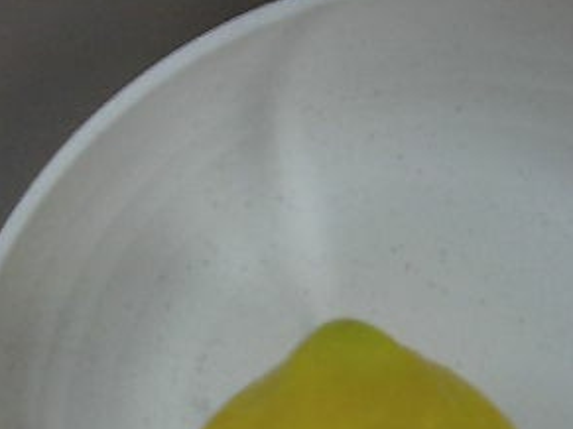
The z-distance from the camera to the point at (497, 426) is 151 millimetres.
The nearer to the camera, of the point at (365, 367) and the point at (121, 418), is the point at (365, 367).
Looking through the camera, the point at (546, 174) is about 182 millimetres away.
